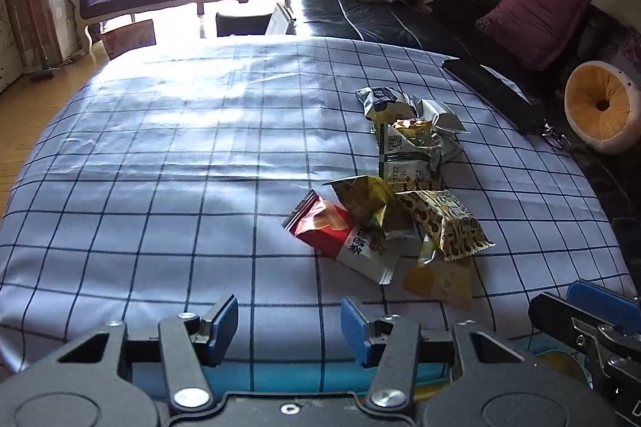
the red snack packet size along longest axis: 77 mm
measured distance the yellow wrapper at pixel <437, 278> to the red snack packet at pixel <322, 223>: 84 mm
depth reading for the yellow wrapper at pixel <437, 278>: 204 mm
